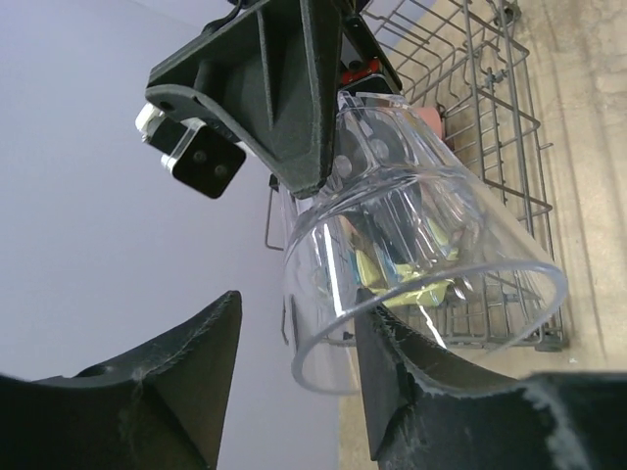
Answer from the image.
Question: Range to the spot at 91,402?
A: 0.02 meters
B: 0.05 meters
C: 0.03 meters
Answer: B: 0.05 meters

Question: Straight-line distance, the spot at 611,47 to the spot at 168,326?
A: 0.75 meters
B: 0.17 meters
C: 0.08 meters
D: 0.36 meters
Answer: A: 0.75 meters

Question: What's the as-the-crow-flies distance from the spot at 33,258 to the spot at 138,303?
A: 0.09 meters
B: 0.17 meters
Answer: B: 0.17 meters

Question: Depth check: which is nearer the camera, the spot at 611,47 or the spot at 168,326?
A: the spot at 611,47
B: the spot at 168,326
Answer: A: the spot at 611,47

